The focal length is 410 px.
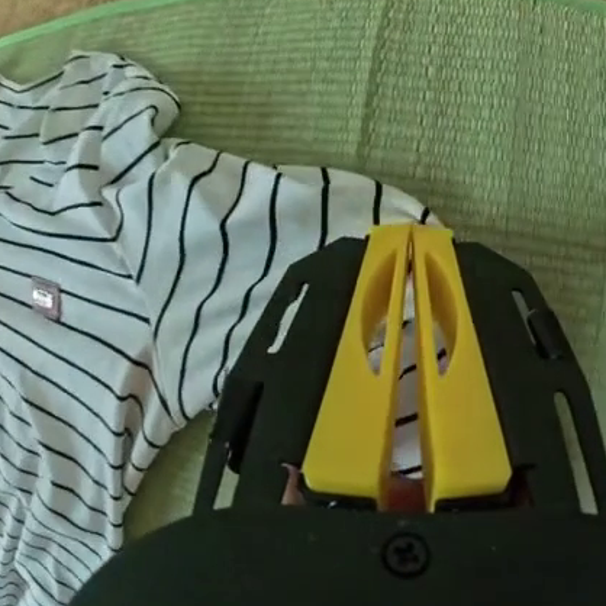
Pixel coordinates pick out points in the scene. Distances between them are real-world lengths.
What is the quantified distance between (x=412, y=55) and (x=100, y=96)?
0.932ft

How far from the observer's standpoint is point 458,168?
0.229 metres

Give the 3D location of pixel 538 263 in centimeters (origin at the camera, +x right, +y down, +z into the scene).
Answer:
(13.8, -2.1, 21.3)

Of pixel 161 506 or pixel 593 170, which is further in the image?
pixel 161 506

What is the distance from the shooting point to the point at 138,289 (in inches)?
11.40

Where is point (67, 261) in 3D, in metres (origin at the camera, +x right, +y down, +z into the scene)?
(-0.200, -0.028, 0.322)

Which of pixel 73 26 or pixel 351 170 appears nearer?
pixel 351 170

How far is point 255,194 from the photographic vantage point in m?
0.240

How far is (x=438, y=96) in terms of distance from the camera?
233 mm

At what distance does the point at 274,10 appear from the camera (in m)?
0.281

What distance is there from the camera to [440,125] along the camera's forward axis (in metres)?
0.233

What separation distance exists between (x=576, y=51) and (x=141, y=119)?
12.47 inches

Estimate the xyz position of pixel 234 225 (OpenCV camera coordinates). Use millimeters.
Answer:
(-43, -46, 246)

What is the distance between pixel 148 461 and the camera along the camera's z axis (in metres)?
0.296

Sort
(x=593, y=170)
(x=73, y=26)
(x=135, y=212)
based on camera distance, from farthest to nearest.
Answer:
1. (x=73, y=26)
2. (x=135, y=212)
3. (x=593, y=170)

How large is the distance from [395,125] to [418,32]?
0.248 ft

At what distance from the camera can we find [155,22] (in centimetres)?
32.9

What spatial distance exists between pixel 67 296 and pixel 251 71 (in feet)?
0.775

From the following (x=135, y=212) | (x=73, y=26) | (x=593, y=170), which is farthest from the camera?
(x=73, y=26)

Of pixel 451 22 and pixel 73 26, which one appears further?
pixel 73 26

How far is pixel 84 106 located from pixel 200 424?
0.299 meters

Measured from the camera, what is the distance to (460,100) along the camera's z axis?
22.7 centimetres

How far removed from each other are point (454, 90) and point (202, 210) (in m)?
0.180
